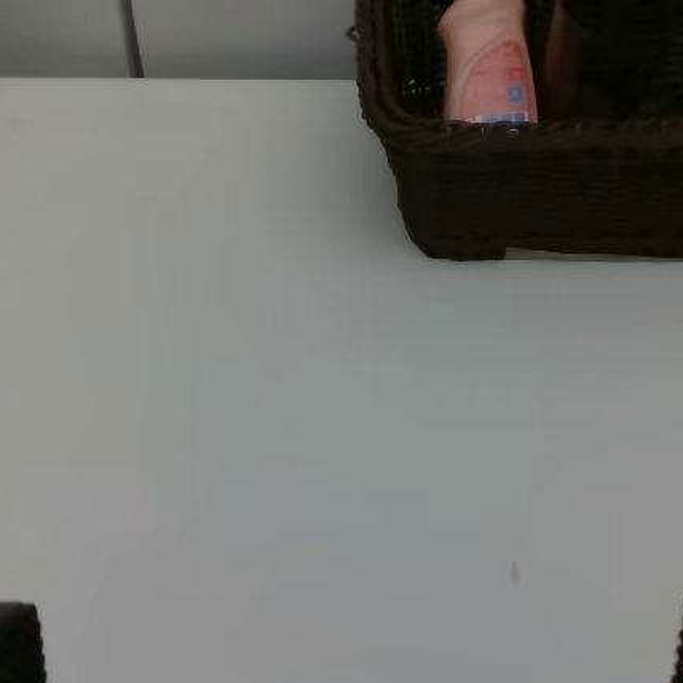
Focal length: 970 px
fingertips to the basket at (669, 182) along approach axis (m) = 0.385
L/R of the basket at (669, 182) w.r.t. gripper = right
